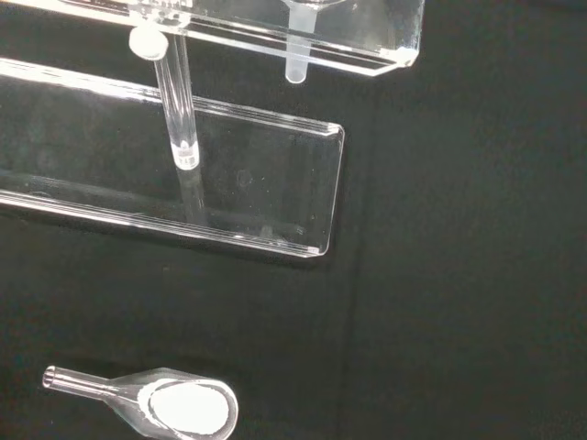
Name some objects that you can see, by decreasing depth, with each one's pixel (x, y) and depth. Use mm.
1. clear acrylic rack: [166, 159], 364 mm
2. translucent plastic tube: [303, 16], 185 mm

